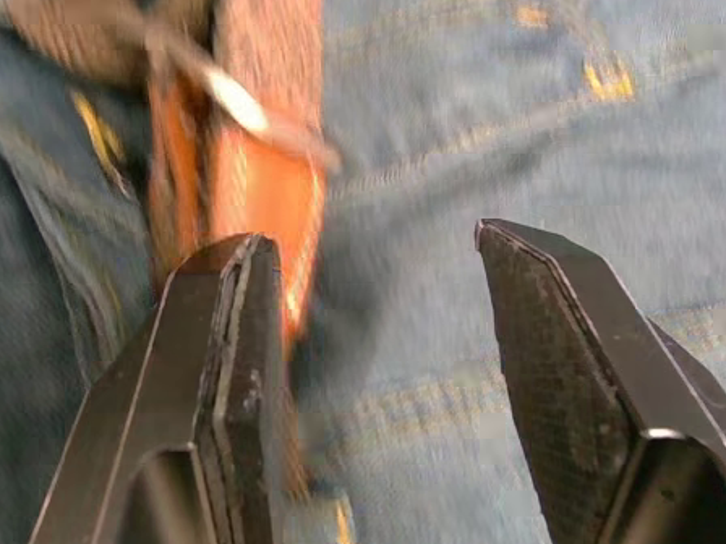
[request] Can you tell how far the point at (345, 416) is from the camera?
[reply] Roughly 0.133 m.
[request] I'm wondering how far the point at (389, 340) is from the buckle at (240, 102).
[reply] Around 0.065 m, point to point.
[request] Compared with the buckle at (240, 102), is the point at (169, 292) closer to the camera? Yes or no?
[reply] yes
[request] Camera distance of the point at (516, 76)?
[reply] 0.165 m or so.
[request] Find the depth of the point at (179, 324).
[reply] Roughly 0.068 m from the viewpoint.
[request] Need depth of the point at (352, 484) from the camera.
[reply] Looks like 0.130 m.
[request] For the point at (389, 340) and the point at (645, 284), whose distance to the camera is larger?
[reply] I'd go with the point at (645, 284).
